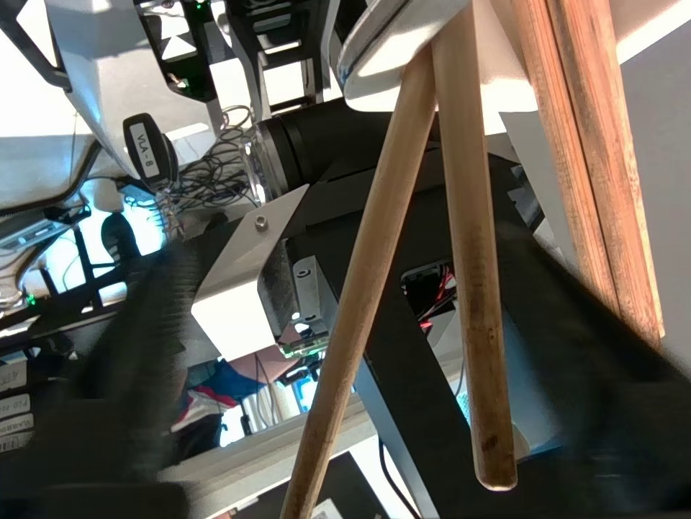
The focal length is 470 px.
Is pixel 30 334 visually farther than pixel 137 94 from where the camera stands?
No

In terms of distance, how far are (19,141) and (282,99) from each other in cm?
68.7

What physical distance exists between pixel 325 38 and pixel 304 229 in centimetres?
37.5

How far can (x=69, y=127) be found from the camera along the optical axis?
983 millimetres

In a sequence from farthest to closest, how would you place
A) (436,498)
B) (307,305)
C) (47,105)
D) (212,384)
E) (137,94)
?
(212,384) > (47,105) > (137,94) > (307,305) > (436,498)

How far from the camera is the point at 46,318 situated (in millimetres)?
318

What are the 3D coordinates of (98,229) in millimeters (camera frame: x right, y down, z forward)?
(-764, -93, 1376)

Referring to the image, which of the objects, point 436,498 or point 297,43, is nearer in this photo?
point 436,498

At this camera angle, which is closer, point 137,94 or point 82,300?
point 82,300

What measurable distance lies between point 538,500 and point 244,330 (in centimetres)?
24.4

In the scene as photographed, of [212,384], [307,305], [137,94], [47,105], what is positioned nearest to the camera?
[307,305]

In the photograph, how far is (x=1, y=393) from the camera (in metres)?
0.32

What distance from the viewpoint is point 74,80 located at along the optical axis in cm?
52.7

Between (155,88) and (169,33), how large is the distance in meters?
0.07

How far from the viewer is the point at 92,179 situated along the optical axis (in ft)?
3.91

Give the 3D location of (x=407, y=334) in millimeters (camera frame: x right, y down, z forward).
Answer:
(40, 50, 314)

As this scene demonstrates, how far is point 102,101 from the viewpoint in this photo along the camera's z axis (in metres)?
0.54

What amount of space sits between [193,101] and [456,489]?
0.56 m

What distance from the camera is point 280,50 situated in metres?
0.63

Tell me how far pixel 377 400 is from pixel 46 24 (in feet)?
1.68

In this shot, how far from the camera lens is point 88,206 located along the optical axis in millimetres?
1283

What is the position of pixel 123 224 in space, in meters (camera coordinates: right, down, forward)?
(-0.680, -0.107, 1.367)

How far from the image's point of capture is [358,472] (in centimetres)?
102.3
